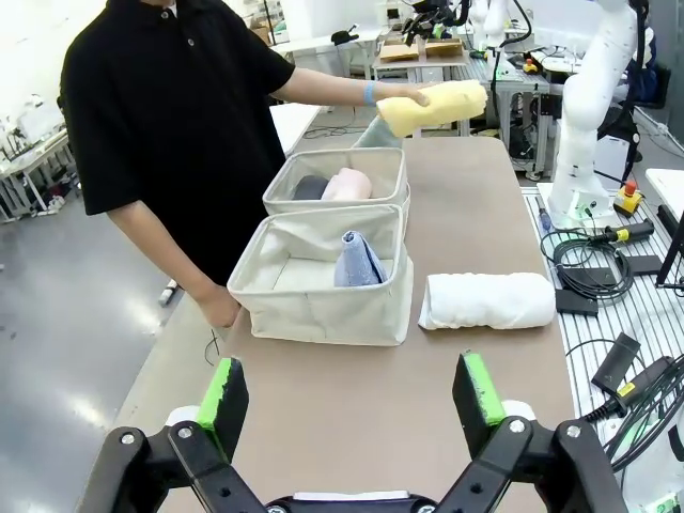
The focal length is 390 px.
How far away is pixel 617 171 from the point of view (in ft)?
6.567

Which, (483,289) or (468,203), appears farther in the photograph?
(468,203)

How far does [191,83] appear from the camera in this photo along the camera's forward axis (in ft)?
2.079

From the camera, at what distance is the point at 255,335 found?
68.1 cm

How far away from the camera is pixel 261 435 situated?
0.534m

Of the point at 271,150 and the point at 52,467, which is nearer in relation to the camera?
the point at 271,150

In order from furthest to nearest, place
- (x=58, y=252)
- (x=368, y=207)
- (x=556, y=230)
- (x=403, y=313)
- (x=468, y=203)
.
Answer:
1. (x=58, y=252)
2. (x=556, y=230)
3. (x=468, y=203)
4. (x=368, y=207)
5. (x=403, y=313)

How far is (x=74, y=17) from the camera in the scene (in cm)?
323.2

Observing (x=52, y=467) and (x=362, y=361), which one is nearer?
(x=362, y=361)

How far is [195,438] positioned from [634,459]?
69.7cm

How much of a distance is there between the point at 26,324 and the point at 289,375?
286.1 centimetres

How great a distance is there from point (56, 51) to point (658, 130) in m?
6.818

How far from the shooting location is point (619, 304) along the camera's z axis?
739 millimetres

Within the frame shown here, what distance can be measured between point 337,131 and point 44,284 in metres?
3.177

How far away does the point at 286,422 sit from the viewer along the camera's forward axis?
0.546m

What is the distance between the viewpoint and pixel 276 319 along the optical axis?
2.081ft

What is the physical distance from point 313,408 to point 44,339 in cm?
255.0

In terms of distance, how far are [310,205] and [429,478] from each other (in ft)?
1.706

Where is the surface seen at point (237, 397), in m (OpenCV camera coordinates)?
(-0.037, 0.049, 0.130)

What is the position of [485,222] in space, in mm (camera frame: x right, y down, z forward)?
(322, -85, 815)

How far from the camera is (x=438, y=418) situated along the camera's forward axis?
511 millimetres

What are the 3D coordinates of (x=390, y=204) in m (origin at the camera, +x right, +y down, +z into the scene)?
(0.091, -0.102, 0.690)

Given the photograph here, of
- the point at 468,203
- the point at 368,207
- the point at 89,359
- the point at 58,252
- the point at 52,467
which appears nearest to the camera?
the point at 368,207
